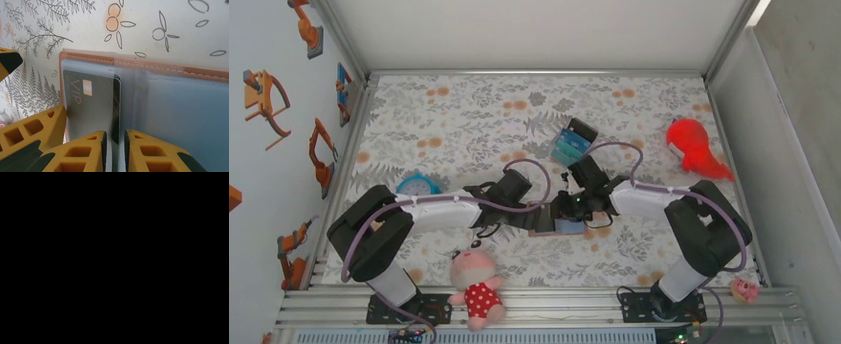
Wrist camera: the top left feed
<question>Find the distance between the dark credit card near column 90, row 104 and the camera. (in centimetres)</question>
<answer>11.2</answer>
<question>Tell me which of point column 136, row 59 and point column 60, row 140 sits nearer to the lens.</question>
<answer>point column 136, row 59</answer>
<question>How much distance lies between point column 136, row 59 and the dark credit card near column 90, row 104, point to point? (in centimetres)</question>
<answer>5.1</answer>
